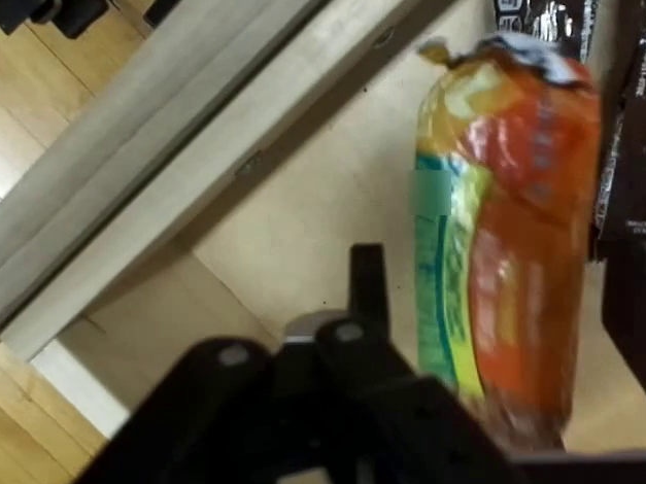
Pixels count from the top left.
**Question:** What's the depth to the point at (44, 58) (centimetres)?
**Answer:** 106.7

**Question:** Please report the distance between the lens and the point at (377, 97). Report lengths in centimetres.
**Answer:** 27.1

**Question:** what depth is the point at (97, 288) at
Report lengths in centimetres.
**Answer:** 21.7

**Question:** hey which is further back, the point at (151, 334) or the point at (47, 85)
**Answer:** point at (47, 85)

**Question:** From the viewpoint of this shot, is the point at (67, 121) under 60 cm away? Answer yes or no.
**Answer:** no

